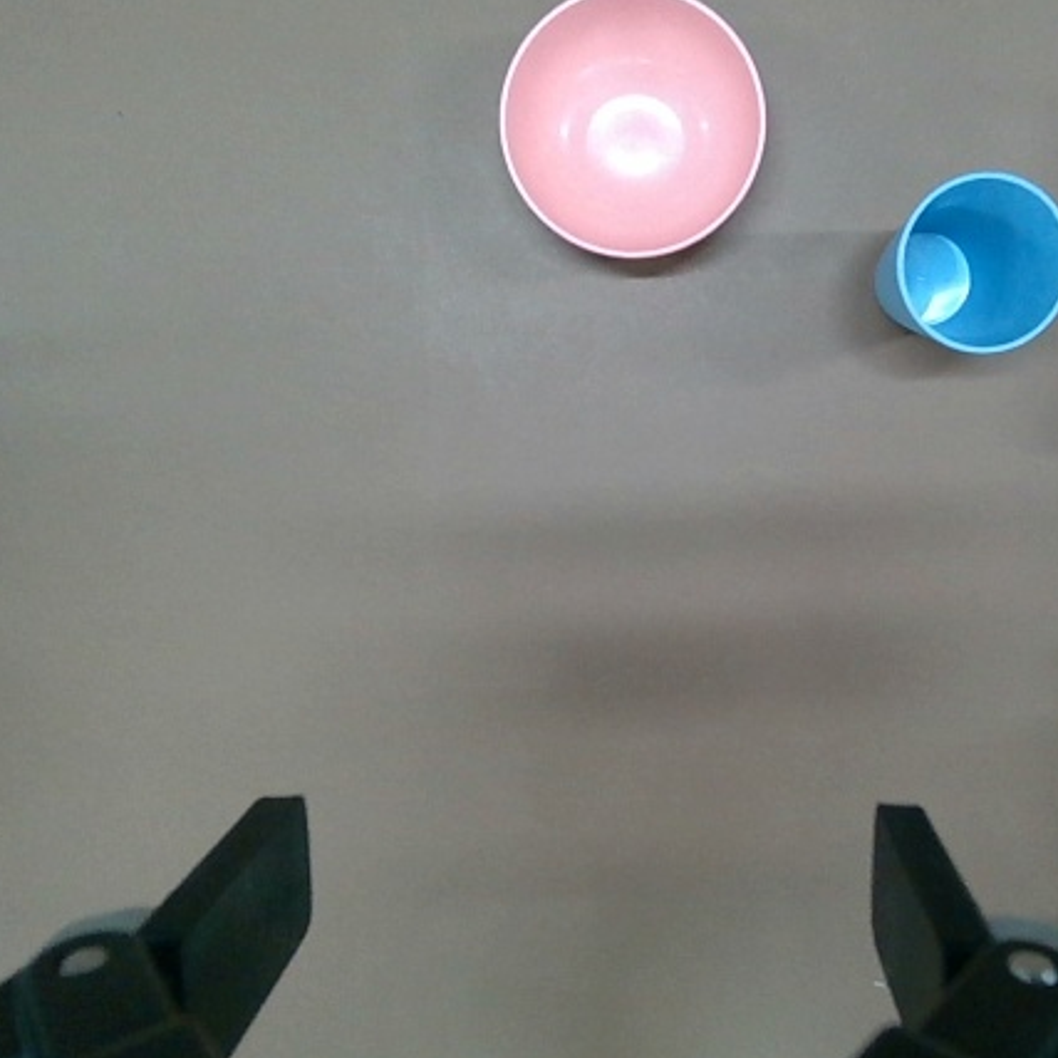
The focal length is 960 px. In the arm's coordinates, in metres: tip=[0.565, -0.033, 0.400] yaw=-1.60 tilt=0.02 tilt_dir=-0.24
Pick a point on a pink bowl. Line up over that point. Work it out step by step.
Pink bowl: pixel (635, 115)
Going straight down, the gripper lands at: (635, 509)
Offset right in the picture ~ 0.005 m
Offset up in the picture ~ 0.220 m
Picture right, in the arm's axes = (cos(yaw), sin(yaw)) = (cos(-1.60), sin(-1.60)) = (-0.029, -1.000)
Picture up, in the arm's axes = (-sin(yaw), cos(yaw)) = (1.000, -0.029)
Move = offset right * picture right + offset up * picture up = 0.005 * (-0.029, -1.000) + 0.220 * (1.000, -0.029) = (0.220, -0.011) m
Goal = tip + move = (0.565, -0.033) + (0.220, -0.011) = (0.785, -0.044) m
Length of the move = sqrt(0.220**2 + (-0.011)**2) = 0.220 m
Lined up before moving (within 0.02 m)? 0.220 >= 0.02, so no
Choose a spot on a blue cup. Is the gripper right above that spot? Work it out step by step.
Blue cup: pixel (982, 263)
Going straight down, the gripper lands at: (635, 509)
Offset right in the picture ~ 0.195 m
Offset up in the picture ~ 0.137 m
Picture right, in the arm's axes = (cos(yaw), sin(yaw)) = (cos(-1.60), sin(-1.60)) = (-0.029, -1.000)
Picture up, in the arm's axes = (-sin(yaw), cos(yaw)) = (1.000, -0.029)
Move = offset right * picture right + offset up * picture up = 0.195 * (-0.029, -1.000) + 0.137 * (1.000, -0.029) = (0.131, -0.199) m
Goal = tip + move = (0.565, -0.033) + (0.131, -0.199) = (0.696, -0.232) m
Length of the move = sqrt(0.131**2 + (-0.199)**2) = 0.238 m
Lined up (within 0.02 m)? 0.238 >= 0.02, so no
